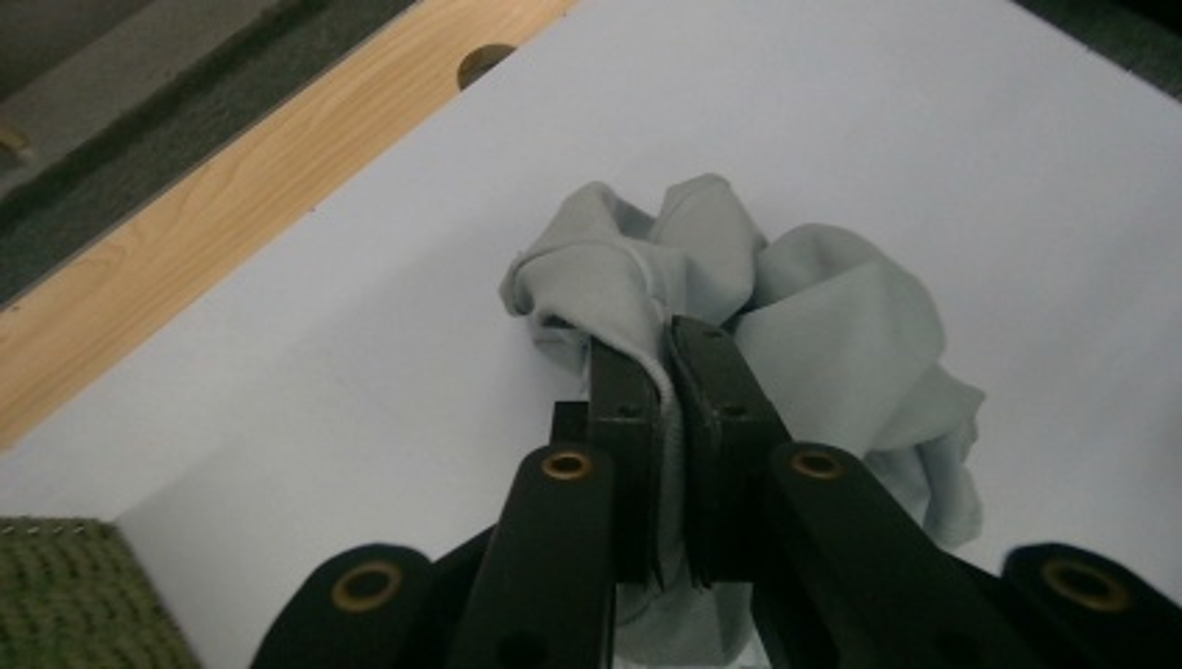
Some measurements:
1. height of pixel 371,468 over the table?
approximately 0.0 centimetres
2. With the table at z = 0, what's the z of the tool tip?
approximately 18.8 centimetres
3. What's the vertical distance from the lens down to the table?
approximately 30.0 centimetres
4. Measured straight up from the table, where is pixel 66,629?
approximately 5.3 centimetres
